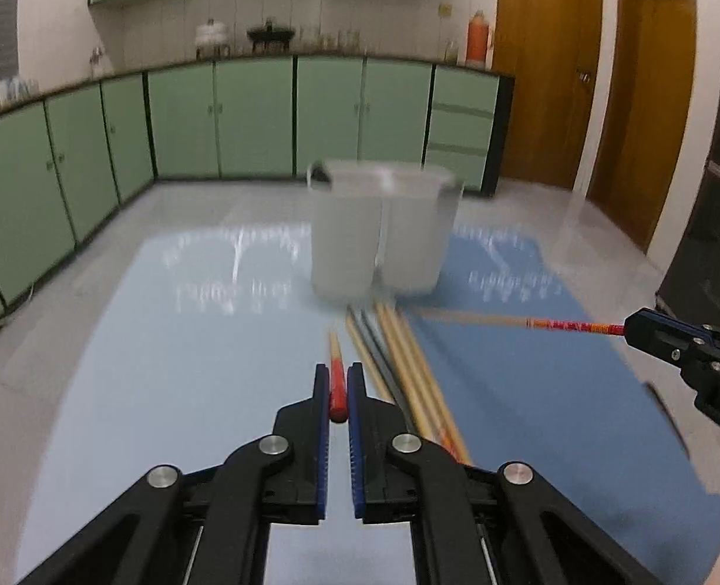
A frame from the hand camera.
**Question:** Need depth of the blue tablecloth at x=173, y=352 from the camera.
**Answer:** That's 29.7cm.

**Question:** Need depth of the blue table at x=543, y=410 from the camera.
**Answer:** That's 27.6cm.

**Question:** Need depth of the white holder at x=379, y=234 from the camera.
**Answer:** That's 35.1cm.

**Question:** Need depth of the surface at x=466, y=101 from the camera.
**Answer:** That's 169.4cm.

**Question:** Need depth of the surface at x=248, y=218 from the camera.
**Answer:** That's 163.3cm.

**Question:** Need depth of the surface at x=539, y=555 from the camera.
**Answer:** That's 4.5cm.

